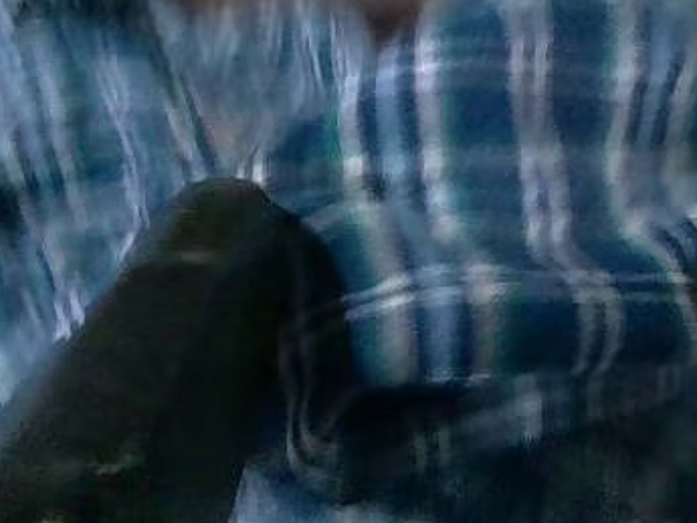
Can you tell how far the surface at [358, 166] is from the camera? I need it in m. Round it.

I'd estimate 0.12 m.

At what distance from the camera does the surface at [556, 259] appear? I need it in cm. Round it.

Maybe 10 cm.

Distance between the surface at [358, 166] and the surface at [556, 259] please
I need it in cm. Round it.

Roughly 4 cm.

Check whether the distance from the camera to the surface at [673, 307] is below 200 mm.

Yes

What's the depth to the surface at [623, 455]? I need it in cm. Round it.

About 11 cm from the camera.

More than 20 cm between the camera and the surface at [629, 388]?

No

